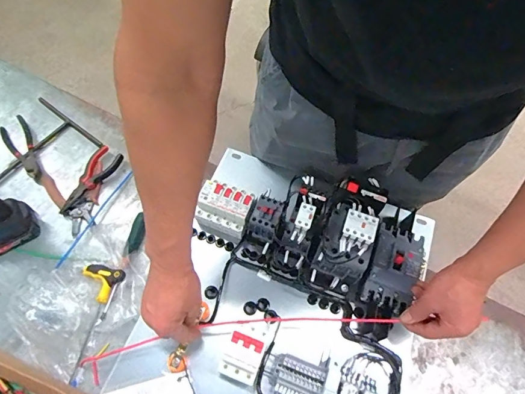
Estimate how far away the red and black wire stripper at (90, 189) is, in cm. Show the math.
Edges: (120, 153), (72, 236)
Physical span ≈ 18.1 cm
Span in the image = sqrt((120 - 72)^2 + (236 - 153)^2) = 96 px
Focal length ≈ 370 px
Depth = focal length * physical span / span in the image = 370 * 18.1 / 96 = 69.8 cm
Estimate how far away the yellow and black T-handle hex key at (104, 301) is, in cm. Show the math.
Edges: (124, 271), (69, 384)
Physical span ≈ 20.4 cm
Span in the image = sqrt((124 - 69)^2 + (384 - 271)^2) = 126 px
Depth = focal length * physical span / span in the image = 370 * 20.4 / 126 = 59.9 cm
